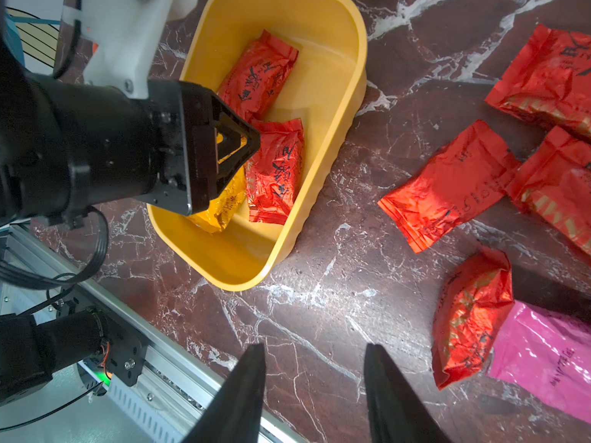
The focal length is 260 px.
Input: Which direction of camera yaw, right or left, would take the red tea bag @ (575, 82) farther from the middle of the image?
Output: Left
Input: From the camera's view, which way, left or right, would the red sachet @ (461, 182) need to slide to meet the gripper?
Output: Left
